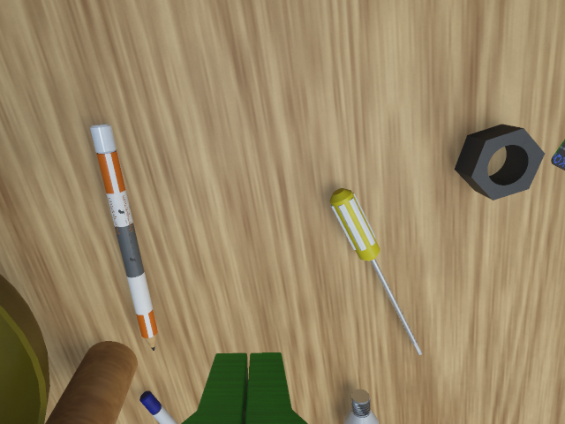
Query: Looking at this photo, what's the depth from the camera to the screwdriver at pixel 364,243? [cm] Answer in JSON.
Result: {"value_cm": 20.2}
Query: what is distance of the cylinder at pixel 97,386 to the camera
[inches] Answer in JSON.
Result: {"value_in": 7.7}
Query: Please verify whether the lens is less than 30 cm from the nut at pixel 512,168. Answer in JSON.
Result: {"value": true}
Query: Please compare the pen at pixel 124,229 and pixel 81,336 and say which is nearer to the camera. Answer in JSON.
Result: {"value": "pen at pixel 124,229"}
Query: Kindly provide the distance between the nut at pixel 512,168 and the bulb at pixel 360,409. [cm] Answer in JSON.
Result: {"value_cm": 16.8}
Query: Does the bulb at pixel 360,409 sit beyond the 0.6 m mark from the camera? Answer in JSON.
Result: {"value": false}
